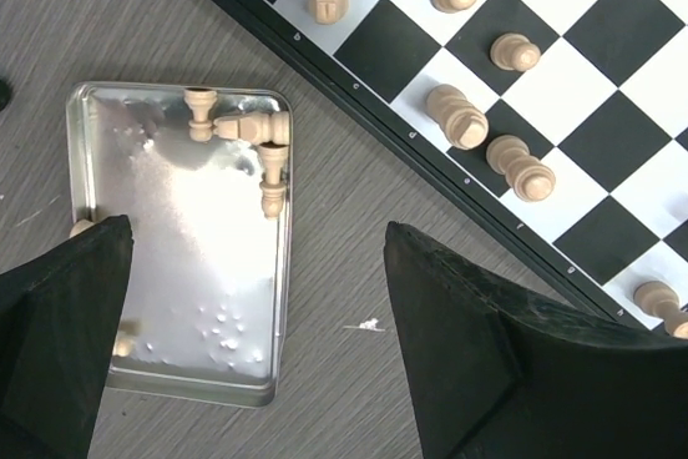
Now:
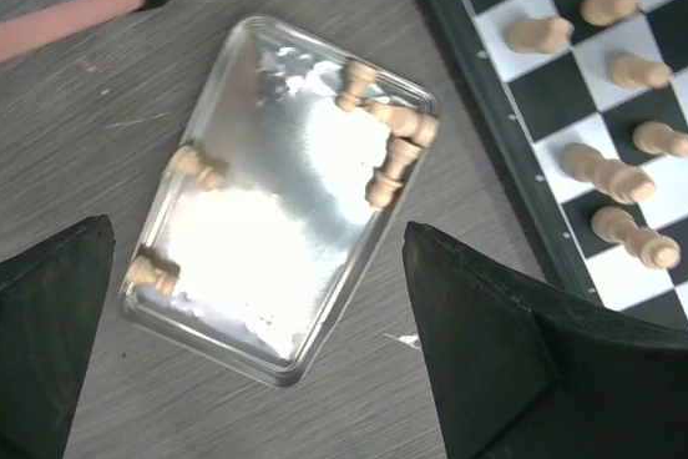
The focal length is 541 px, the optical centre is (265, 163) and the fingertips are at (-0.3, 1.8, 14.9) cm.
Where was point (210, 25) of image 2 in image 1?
[56, 105]
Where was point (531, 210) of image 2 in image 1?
[422, 166]
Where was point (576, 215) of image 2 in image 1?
[467, 157]
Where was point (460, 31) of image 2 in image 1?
[270, 22]
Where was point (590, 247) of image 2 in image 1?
[496, 184]
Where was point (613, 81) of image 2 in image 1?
[445, 8]
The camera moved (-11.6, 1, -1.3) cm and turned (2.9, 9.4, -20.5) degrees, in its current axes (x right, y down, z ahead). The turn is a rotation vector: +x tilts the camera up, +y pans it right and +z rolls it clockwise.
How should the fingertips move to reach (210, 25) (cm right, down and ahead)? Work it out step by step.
Same point in image 1: (56, 105)
Lens distortion: small
Without the rotation = (56, 105) rotated by (-2.9, -9.4, 20.5) degrees = (-18, 38)
Parallax in x = -18 - 210 = -228 px
Pixels from centre = -18 - 265 = -283 px
Depth = (focal length * move right - pixels from centre * move ahead) / parallax = (541 * (-11.6) - (-283) * (-1.3)) / (-228) = (-6275.6 - 367.9) / (-228) = -6643.5 / (-228) = 29.1 cm
Right of the camera = (x - centre x) * depth / focal length = (210 - 265) * 29.1 / 541 = -3.0 cm
Down from the camera = (y - centre y) * depth / focal length = (25 - 163) * 29.1 / 541 = -7.4 cm
Offset = (right, down, depth) - fingertips = (-3.0, -7.4, 29.1) - (-0.3, 1.8, 14.9) = (-2.7, -9.2, 14.2) cm
Between the fingers? no
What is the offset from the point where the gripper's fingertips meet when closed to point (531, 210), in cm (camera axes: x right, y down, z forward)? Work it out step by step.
Same point in image 1: (422, 166)
Lens distortion: small
Without the rotation = (422, 166) rotated by (-2.9, -9.4, 20.5) degrees = (316, 230)
Parallax in x = 316 - 531 = -215 px
Pixels from centre = 316 - 265 = 51 px
Depth = (focal length * move right - pixels from centre * move ahead) / parallax = (541 * (-11.6) - 51 * (-1.3)) / (-215) = (-6275.6 - (-66.3)) / (-215) = -6209.3 / (-215) = 28.9 cm
Right of the camera = (x - centre x) * depth / focal length = (531 - 265) * 28.9 / 541 = 14.2 cm
Down from the camera = (y - centre y) * depth / focal length = (210 - 163) * 28.9 / 541 = 2.5 cm
Offset = (right, down, depth) - fingertips = (14.2, 2.5, 28.9) - (-0.3, 1.8, 14.9) = (14.5, 0.7, 14.0) cm
Between the fingers? no
